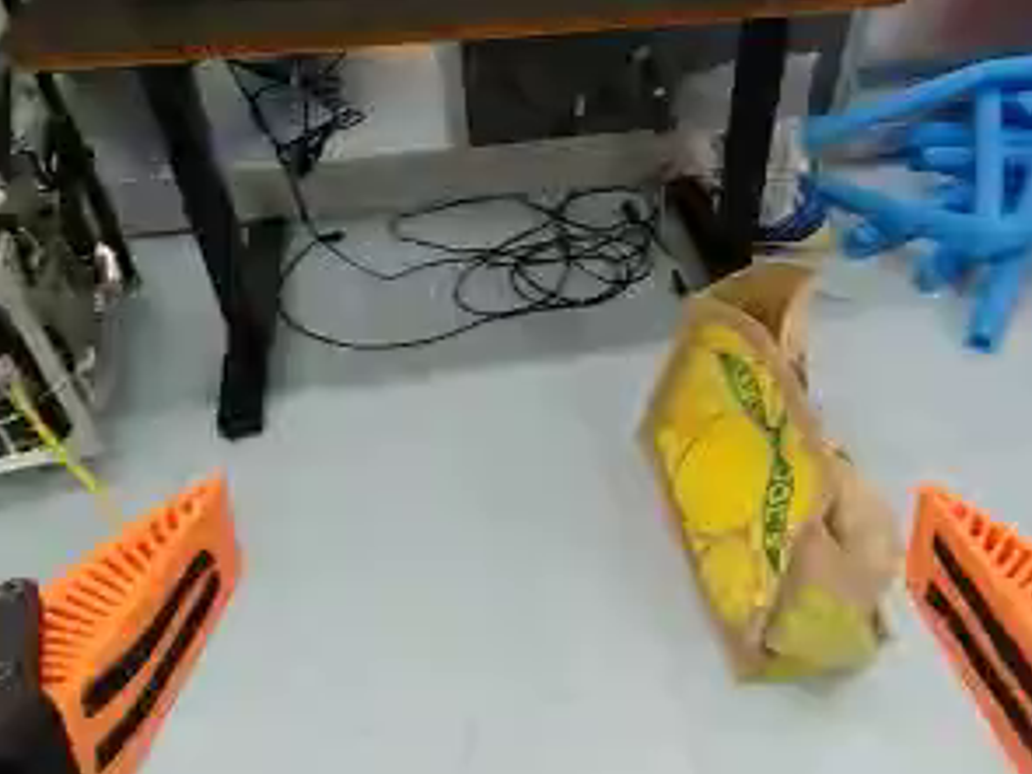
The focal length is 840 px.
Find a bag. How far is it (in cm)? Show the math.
Pixel: (788, 541)
Edges: (706, 291), (829, 671)
Span in pixels = sqrt((829 - 706)^2 + (671 - 291)^2) = 399 px
Real span: about 48.0 cm
Depth = focal length * real span / span in pixels = 840 * 48.0 / 399 = 101.1 cm
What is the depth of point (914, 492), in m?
1.24
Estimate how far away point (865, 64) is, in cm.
186.8
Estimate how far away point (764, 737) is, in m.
0.97
